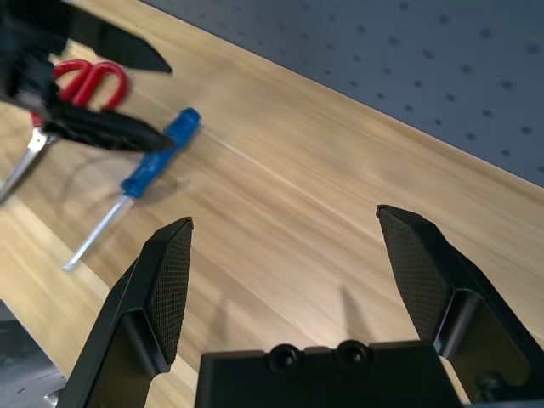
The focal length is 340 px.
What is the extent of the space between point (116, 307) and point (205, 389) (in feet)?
0.11

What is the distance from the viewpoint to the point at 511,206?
0.23m

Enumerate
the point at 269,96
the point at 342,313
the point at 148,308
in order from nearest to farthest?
the point at 148,308, the point at 342,313, the point at 269,96

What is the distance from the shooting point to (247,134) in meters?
0.28

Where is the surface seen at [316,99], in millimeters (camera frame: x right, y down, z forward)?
(42, -90, 290)

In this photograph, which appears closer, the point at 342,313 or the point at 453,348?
the point at 453,348

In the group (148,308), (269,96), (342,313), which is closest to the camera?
(148,308)

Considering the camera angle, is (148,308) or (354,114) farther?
(354,114)

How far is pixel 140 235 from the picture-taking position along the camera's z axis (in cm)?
24.7

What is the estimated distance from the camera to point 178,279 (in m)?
0.11

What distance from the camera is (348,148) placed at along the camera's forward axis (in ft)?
0.87

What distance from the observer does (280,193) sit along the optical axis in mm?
253

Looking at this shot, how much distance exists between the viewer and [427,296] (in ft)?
0.30

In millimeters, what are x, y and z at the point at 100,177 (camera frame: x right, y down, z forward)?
(-137, -22, 272)

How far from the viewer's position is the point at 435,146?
0.851ft

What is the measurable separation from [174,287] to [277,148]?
0.19 m

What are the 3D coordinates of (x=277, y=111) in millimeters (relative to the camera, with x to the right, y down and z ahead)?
(8, -80, 288)

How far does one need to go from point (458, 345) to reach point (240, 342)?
0.498 ft

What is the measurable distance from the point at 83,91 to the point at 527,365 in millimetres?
353

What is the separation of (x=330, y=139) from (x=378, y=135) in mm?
39

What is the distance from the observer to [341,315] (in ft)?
0.70

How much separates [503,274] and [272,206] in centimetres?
16.0

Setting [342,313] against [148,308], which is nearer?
[148,308]
